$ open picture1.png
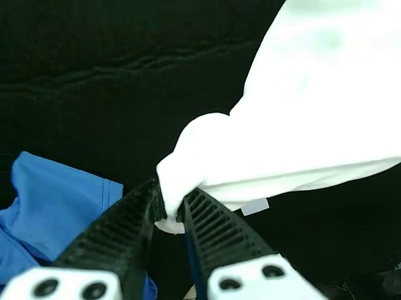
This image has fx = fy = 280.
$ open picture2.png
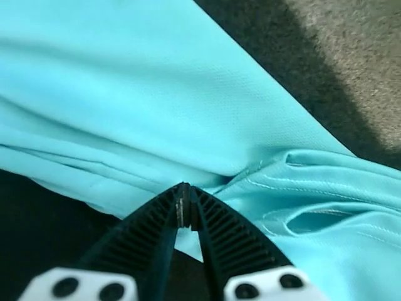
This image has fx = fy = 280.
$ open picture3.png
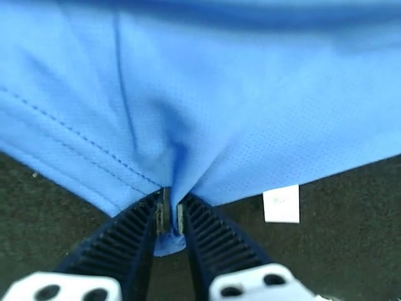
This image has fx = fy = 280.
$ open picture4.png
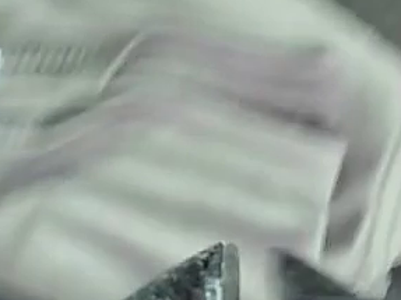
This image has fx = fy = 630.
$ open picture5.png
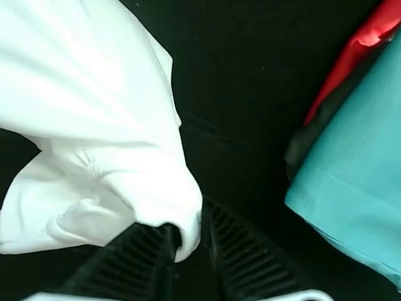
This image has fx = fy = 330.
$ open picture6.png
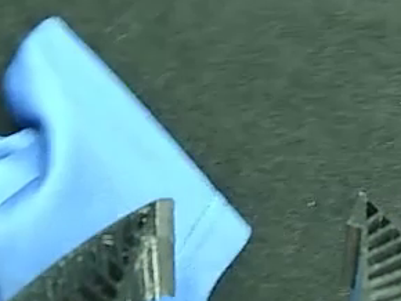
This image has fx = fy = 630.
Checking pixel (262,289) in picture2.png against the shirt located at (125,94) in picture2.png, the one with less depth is pixel (262,289) in picture2.png.
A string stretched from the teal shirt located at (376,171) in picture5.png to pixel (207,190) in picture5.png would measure 0.12 m.
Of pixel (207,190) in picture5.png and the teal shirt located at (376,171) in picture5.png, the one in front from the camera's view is the teal shirt located at (376,171) in picture5.png.
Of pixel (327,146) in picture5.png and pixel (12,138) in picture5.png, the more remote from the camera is pixel (12,138) in picture5.png.
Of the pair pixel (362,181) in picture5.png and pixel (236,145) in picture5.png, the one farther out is pixel (236,145) in picture5.png.
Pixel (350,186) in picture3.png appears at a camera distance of 0.14 m.
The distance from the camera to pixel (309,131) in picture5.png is 0.23 m.
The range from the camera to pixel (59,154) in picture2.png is 0.17 m.
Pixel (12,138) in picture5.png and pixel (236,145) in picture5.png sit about 0.17 m from each other.
